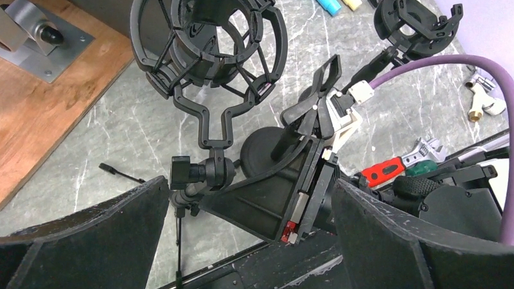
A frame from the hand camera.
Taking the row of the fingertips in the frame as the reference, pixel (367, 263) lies below it.
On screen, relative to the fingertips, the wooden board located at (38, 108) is higher.
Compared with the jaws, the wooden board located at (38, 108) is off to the left.
